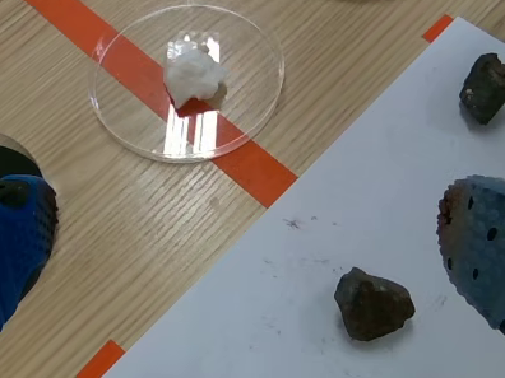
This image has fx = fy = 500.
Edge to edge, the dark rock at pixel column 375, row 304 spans 2.3 cm.
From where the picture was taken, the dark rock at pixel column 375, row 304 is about 17.2 cm away.
